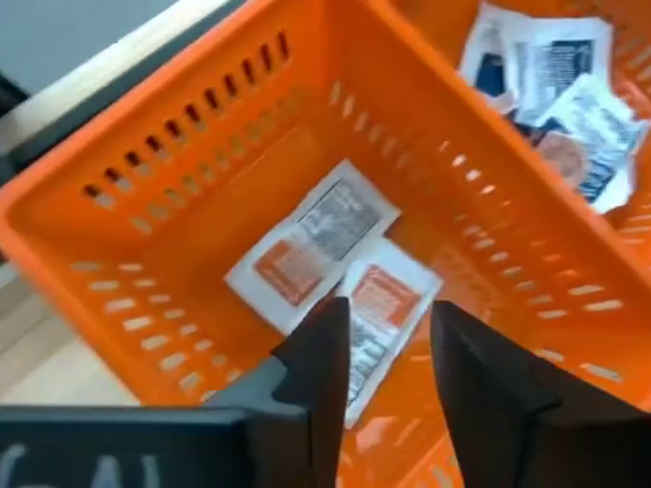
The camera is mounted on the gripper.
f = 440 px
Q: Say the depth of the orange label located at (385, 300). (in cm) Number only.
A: 15.9
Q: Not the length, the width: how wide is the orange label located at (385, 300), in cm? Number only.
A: 2.1
